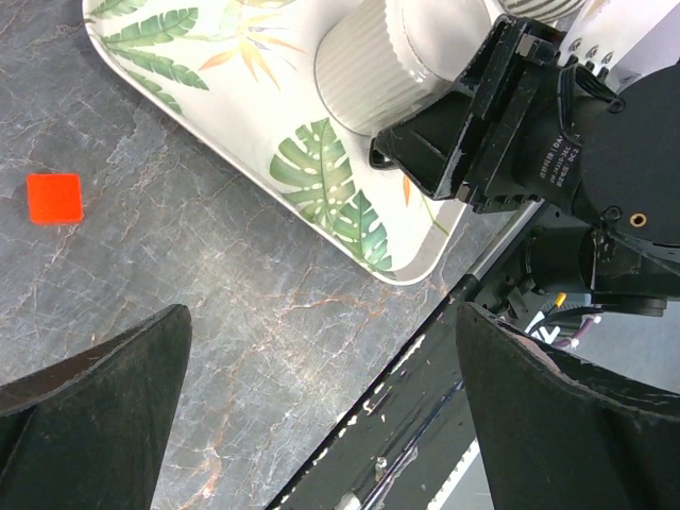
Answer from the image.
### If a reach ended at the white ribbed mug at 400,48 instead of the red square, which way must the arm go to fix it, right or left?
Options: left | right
left

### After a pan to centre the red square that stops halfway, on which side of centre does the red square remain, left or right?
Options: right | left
left

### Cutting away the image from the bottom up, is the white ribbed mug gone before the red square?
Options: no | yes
no

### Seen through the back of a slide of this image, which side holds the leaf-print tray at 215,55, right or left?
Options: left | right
right

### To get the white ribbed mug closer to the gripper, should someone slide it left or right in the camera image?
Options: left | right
left

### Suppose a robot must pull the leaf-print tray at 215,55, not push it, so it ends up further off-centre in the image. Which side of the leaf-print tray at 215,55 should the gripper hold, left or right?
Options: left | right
left

